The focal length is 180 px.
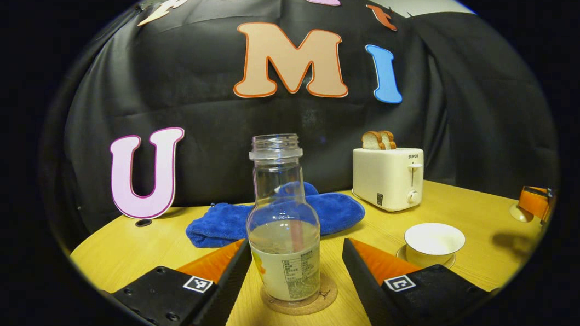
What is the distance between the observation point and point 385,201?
1.113 ft

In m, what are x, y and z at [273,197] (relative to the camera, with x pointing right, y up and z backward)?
(-0.012, -0.028, -0.124)

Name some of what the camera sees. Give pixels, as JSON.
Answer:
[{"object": "water bottle", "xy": [284, 223]}]

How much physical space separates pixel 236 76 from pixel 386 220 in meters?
0.583

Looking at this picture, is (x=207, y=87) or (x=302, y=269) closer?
(x=302, y=269)

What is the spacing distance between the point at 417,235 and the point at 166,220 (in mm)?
536

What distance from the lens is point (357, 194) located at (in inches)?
18.65

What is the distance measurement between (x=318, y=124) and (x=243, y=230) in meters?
0.403

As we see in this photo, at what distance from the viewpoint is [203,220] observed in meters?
0.300

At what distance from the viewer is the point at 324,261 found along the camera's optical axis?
211 millimetres

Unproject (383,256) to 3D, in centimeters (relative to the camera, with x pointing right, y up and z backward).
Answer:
(6.8, -7.8, -9.8)

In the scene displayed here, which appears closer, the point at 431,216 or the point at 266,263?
the point at 266,263

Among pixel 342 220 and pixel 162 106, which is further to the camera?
pixel 162 106

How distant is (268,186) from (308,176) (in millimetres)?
425

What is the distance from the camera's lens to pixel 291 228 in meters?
0.115

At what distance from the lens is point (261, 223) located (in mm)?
119

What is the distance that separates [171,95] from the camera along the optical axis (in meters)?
0.398

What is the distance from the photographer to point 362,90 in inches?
20.32
